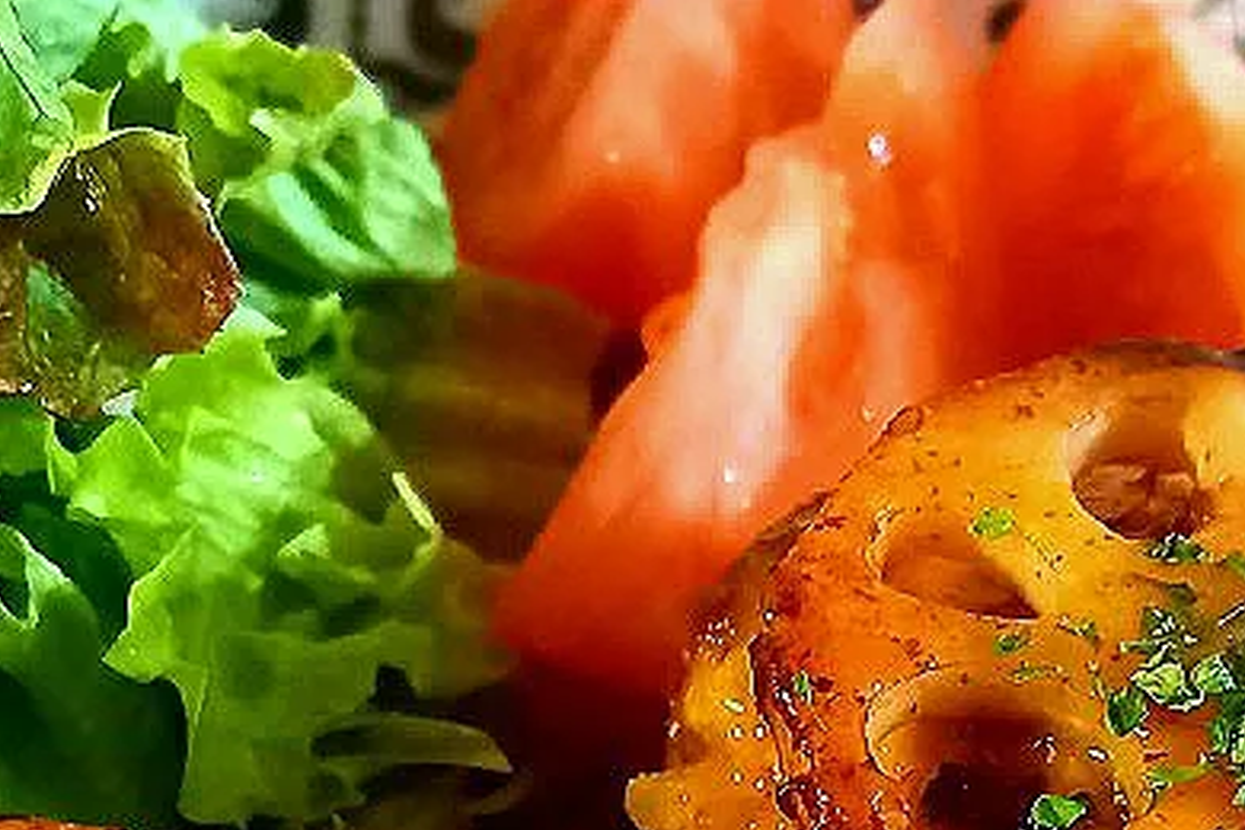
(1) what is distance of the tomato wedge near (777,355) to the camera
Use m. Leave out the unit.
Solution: 0.288
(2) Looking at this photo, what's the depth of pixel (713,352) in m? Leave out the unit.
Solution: 0.287
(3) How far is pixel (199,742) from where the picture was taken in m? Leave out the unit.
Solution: 0.278
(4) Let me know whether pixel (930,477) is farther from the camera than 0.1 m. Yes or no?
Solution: Yes.
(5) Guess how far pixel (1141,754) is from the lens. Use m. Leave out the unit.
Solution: 0.232
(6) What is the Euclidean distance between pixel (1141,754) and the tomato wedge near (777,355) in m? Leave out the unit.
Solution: 0.065
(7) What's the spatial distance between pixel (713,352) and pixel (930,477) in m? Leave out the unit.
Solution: 0.041
